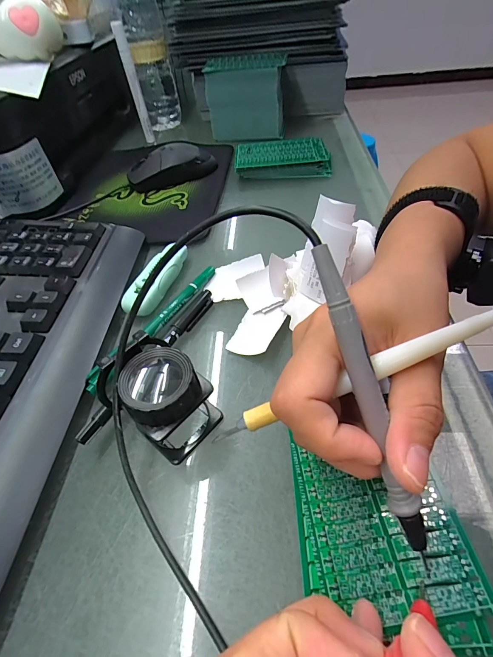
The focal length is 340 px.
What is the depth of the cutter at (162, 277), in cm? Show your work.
Edges: (187, 247), (137, 314)
Actual size across the view: about 7.2 cm
Size in pixels = sqrt((187 - 137)^2 + (314 - 247)^2) = 84 px
Distance = focal length * actual size / size in pixels = 340 * 7.2 / 84 = 29.1 cm
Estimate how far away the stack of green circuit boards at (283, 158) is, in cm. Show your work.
Edges: (234, 160), (331, 157)
Actual size across the view: about 12.3 cm
Size in pixels = sqrt((331 - 234)^2 + (160 - 157)^2) = 97 px
Distance = focal length * actual size / size in pixels = 340 * 12.3 / 97 = 43.1 cm
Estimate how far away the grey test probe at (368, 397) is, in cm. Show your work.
Edges: (316, 246), (422, 551)
Actual size across the view: about 12.5 cm
Size in pixels = sqrt((422 - 316)^2 + (551 - 246)^2) = 323 px
Distance = focal length * actual size / size in pixels = 340 * 12.5 / 323 = 13.2 cm
